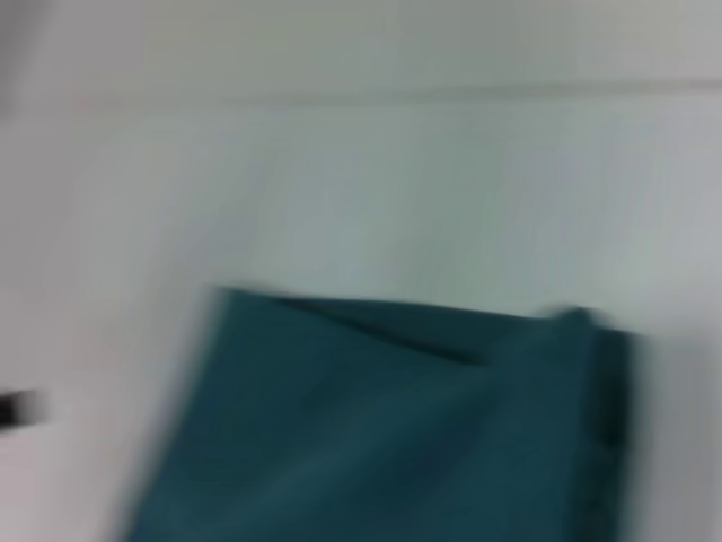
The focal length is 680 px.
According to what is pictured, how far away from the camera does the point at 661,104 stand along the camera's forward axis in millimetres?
326

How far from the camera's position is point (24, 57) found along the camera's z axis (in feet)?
2.085

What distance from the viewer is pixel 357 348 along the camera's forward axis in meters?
0.345

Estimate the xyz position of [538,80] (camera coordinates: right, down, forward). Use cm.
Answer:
(9.0, -10.2, 36.3)

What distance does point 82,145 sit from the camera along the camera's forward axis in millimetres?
540

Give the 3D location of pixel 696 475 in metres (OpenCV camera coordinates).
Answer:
(0.125, 0.076, 0.261)

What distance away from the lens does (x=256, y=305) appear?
1.277 ft

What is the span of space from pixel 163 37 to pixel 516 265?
362 mm

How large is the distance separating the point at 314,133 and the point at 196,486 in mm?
216

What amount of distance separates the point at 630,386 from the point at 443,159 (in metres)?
0.155

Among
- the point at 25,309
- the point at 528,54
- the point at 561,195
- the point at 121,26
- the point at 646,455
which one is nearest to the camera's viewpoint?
the point at 646,455

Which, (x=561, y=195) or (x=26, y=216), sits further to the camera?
(x=26, y=216)

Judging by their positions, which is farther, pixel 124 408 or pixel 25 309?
pixel 25 309

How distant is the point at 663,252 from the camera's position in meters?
0.299

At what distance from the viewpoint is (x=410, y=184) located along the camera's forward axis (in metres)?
0.377

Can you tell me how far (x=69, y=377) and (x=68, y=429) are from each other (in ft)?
0.116

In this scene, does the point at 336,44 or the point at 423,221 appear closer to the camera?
the point at 423,221

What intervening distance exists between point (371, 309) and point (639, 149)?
149mm

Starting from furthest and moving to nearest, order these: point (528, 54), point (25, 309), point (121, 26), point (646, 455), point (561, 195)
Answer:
point (121, 26), point (25, 309), point (528, 54), point (561, 195), point (646, 455)

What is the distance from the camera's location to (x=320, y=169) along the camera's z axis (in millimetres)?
412

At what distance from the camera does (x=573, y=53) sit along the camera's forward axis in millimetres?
359

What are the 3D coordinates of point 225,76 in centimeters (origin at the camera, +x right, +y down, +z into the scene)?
(-10.1, -14.1, 48.8)

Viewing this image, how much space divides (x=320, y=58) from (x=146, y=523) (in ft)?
0.977
